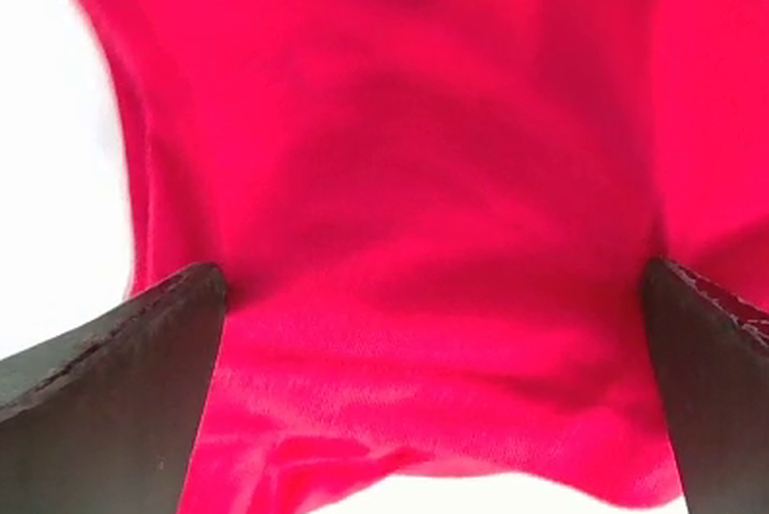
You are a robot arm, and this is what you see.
how far do the fingers have to go forward to get to the red cloth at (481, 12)
(in metres)
0.020

What's the left-right separation from the fingertips to the red cloth in metres?
right: 0.009

